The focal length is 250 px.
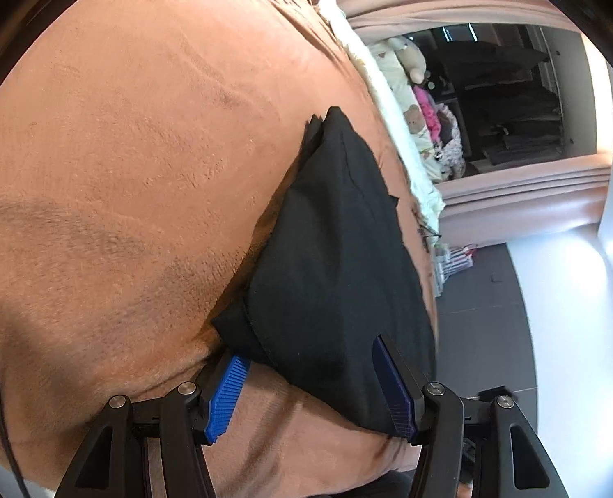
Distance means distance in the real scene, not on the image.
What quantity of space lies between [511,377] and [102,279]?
197.6cm

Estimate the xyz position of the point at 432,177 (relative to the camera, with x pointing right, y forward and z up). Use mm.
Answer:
(909, 1635, 535)

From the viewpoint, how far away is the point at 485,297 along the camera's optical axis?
1583mm

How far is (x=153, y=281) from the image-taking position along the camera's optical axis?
9.7cm

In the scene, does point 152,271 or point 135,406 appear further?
point 152,271

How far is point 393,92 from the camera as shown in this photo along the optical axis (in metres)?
1.332

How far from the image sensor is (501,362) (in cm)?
122.5

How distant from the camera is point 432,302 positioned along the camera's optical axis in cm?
92.4

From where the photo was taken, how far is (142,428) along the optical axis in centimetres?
5.4

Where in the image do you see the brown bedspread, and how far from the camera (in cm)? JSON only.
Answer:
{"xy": [123, 192], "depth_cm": 9.1}

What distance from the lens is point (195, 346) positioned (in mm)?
106

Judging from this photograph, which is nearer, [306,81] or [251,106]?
[251,106]

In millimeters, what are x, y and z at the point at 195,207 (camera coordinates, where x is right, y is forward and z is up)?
(-59, 126, 23)

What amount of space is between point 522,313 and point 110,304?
2133mm

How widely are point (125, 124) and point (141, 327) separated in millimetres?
99

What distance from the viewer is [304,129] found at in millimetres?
267

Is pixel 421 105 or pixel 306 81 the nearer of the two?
pixel 306 81

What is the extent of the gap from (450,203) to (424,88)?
89.6 centimetres
